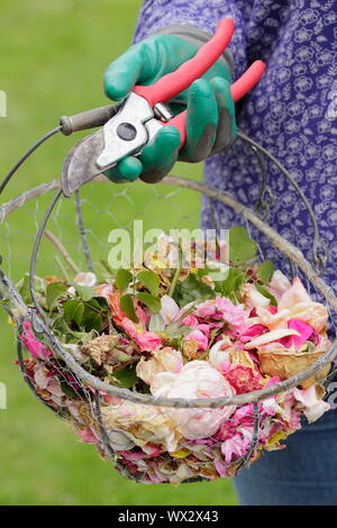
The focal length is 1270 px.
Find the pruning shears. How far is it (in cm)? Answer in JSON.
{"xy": [144, 115], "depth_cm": 110.8}
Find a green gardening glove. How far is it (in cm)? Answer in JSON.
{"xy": [194, 99], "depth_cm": 109.4}
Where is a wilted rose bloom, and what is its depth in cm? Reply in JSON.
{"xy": [193, 389], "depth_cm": 101.8}
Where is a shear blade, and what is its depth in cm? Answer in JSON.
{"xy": [82, 163], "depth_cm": 106.6}
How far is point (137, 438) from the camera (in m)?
1.025
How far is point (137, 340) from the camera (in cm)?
106.9
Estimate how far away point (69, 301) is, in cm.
109.9
